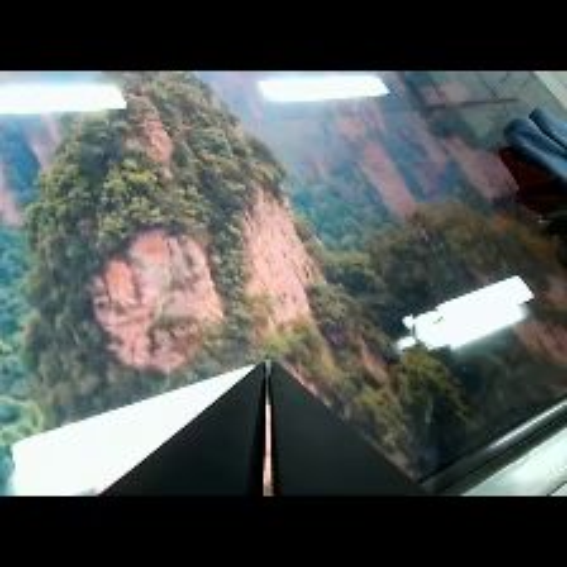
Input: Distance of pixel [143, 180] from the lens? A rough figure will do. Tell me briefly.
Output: Approximately 548 millimeters.
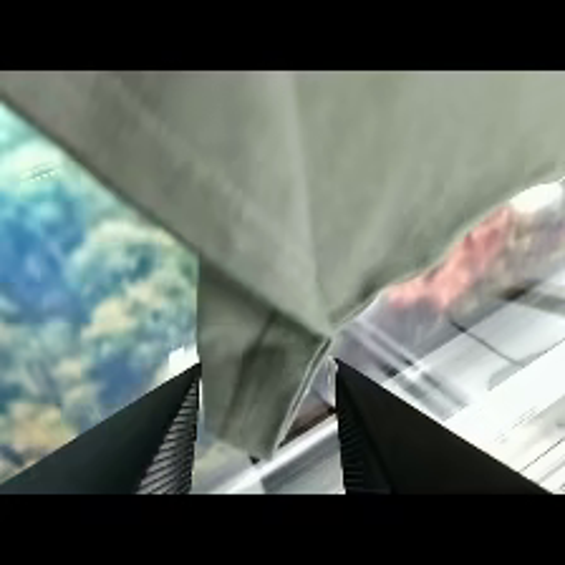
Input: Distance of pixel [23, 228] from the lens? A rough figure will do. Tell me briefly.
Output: Approximately 152 millimeters.
